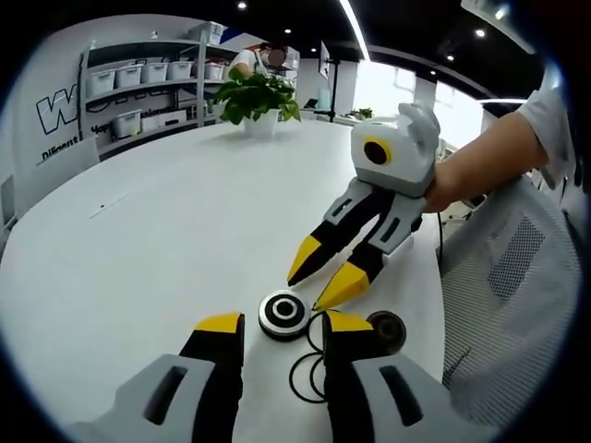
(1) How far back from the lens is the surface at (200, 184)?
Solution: It's about 14.2 inches away.
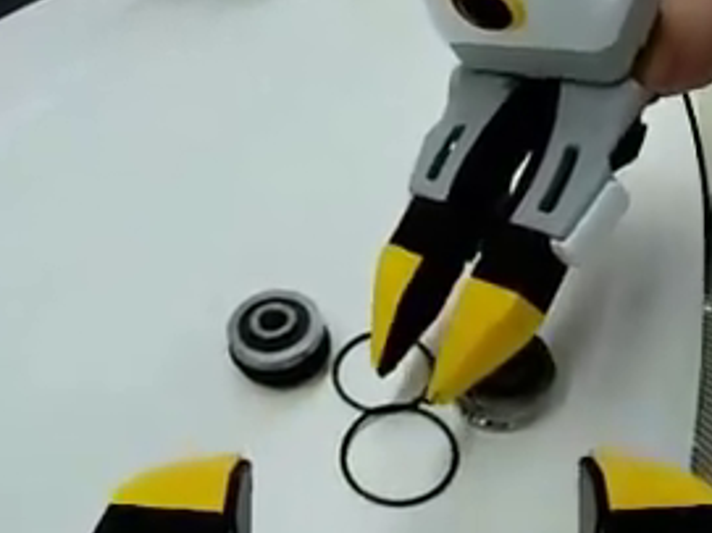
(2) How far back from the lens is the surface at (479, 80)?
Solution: It's about 8.5 inches away.
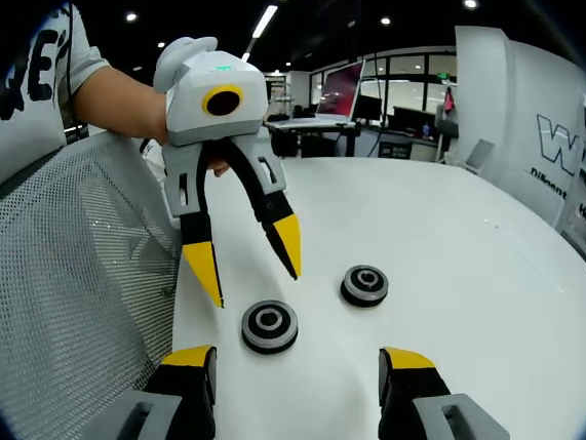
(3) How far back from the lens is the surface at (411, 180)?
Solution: It's about 21.0 inches away.
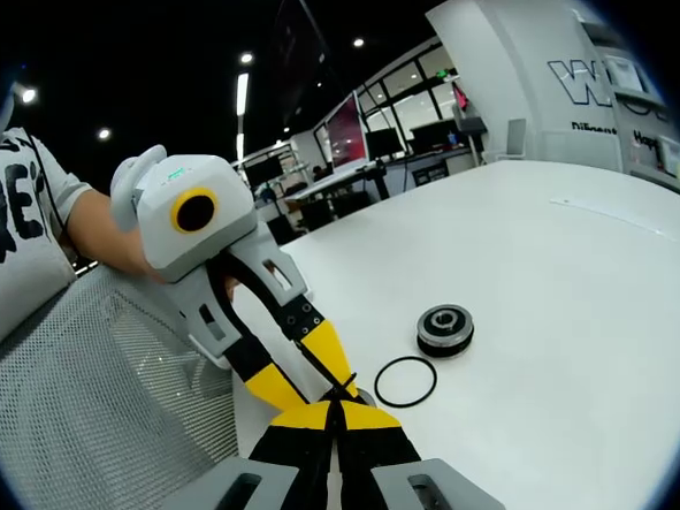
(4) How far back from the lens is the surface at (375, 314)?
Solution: It's about 8.9 inches away.
